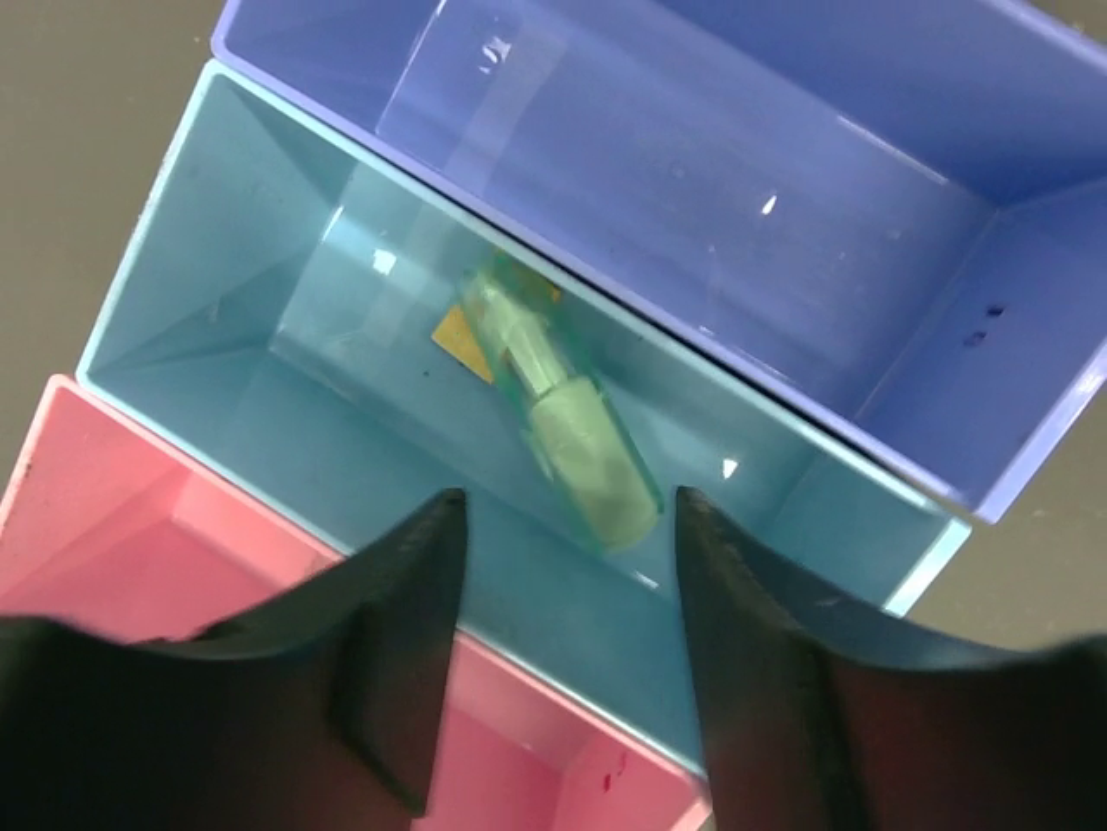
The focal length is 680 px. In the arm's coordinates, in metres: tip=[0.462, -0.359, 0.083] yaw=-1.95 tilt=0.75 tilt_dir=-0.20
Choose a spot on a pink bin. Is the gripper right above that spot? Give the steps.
Pink bin: pixel (128, 544)
Spot straight below the gripper: (588, 470)
Gap right in the picture ≈ -0.141 m
Gap up in the picture ≈ -0.027 m
Picture right, in the arm's axes = (cos(yaw), sin(yaw)) = (cos(-1.95), sin(-1.95)) = (-0.370, -0.929)
Picture up, in the arm's axes = (-sin(yaw), cos(yaw)) = (0.929, -0.370)
Move = gap right * picture right + gap up * picture up = -0.141 * (-0.370, -0.929) + (-0.027) * (0.929, -0.370) = (0.027, 0.141) m
Target = tip + move = (0.462, -0.359) + (0.027, 0.141) = (0.489, -0.218) m
Length of the move = sqrt(0.027^2 + 0.141^2) = 0.144 m
Lined up (within 0.02 m)? 0.144 >= 0.02, so no
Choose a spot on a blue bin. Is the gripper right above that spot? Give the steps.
Blue bin: pixel (848, 194)
Spot straight below the gripper: (588, 470)
Gap right in the picture ≈ 0.067 m
Gap up in the picture ≈ 0.073 m
Picture right, in the arm's axes = (cos(yaw), sin(yaw)) = (cos(-1.95), sin(-1.95)) = (-0.370, -0.929)
Picture up, in the arm's axes = (-sin(yaw), cos(yaw)) = (0.929, -0.370)
Move = gap right * picture right + gap up * picture up = 0.067 * (-0.370, -0.929) + 0.073 * (0.929, -0.370) = (0.043, -0.089) m
Target = tip + move = (0.462, -0.359) + (0.043, -0.089) = (0.505, -0.448) m
Length of the move = sqrt(0.043^2 + (-0.089)^2) = 0.099 m
Lined up (within 0.02 m)? 0.099 >= 0.02, so no
